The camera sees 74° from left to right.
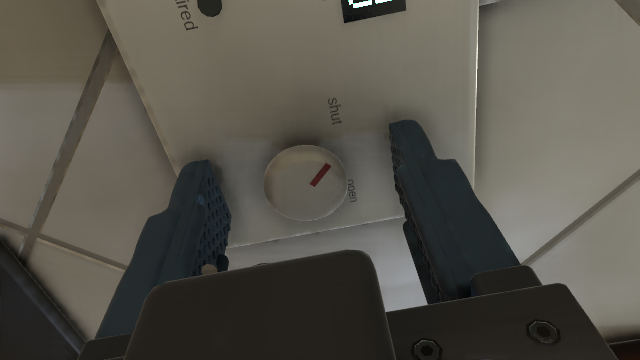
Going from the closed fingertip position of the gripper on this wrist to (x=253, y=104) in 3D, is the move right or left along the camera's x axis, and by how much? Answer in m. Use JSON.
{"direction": "left", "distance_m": 0.018}

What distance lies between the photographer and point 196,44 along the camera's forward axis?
0.14 m

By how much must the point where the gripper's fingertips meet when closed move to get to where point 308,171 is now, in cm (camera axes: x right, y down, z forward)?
(0.2, 0.0, -1.6)

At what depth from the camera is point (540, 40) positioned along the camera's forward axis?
0.16m

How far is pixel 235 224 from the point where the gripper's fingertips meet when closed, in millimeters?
44

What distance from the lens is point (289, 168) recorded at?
0.14m

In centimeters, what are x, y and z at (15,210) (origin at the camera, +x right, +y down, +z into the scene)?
(-14.1, 1.4, 19.5)

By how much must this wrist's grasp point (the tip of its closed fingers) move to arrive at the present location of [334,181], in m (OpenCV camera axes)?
(0.010, 0.003, -0.013)

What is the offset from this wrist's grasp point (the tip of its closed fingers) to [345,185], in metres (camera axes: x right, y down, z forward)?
(0.014, 0.005, -0.010)

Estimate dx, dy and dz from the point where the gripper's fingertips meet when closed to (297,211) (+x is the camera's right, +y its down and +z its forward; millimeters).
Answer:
(-3, 14, -7)

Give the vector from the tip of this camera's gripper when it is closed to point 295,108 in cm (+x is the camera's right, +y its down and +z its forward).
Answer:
(-0.3, -2.3, -0.6)

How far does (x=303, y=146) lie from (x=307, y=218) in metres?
0.03

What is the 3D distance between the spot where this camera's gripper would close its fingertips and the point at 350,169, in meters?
0.02

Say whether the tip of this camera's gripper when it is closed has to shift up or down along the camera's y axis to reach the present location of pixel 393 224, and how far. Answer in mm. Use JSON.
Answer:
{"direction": "down", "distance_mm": 25}

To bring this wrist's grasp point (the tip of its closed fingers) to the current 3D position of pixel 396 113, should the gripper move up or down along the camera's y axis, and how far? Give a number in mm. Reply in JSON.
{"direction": "up", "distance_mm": 22}

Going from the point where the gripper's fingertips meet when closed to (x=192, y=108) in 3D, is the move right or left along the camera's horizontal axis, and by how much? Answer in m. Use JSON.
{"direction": "left", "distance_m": 0.040}

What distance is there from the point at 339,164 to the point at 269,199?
0.03 meters

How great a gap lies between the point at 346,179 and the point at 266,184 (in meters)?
0.03

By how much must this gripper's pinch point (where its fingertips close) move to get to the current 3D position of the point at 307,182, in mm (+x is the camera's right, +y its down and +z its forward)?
(1, 4, -13)

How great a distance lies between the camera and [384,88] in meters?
0.15
